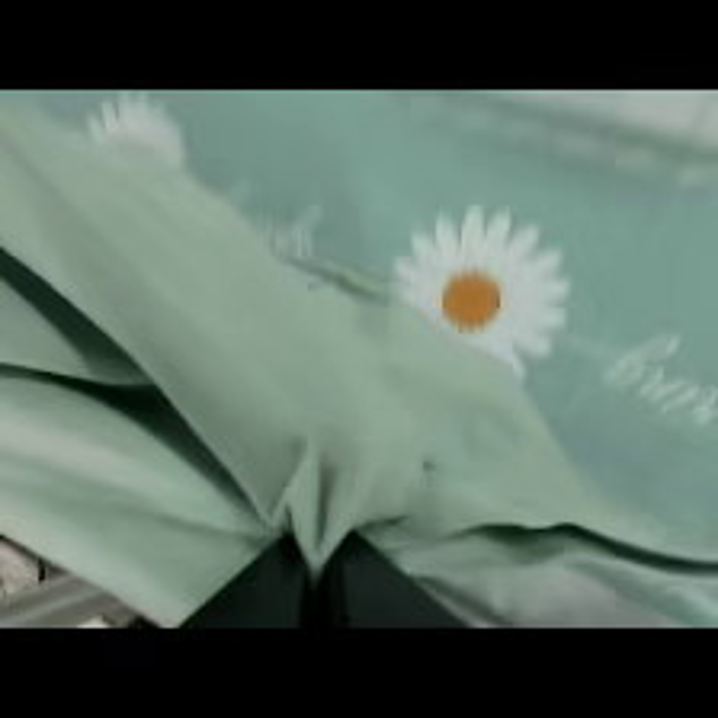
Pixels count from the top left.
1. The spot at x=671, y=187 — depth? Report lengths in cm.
Somewhere near 42.2 cm.
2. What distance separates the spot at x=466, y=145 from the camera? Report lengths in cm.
46.6 cm, roughly.
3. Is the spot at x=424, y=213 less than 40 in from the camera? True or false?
True
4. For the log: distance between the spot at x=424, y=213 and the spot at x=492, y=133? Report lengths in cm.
Approximately 6.3 cm.
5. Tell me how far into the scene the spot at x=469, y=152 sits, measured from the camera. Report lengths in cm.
Close to 46.6 cm.
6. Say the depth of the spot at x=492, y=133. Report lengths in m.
The spot at x=492, y=133 sits about 0.459 m away.
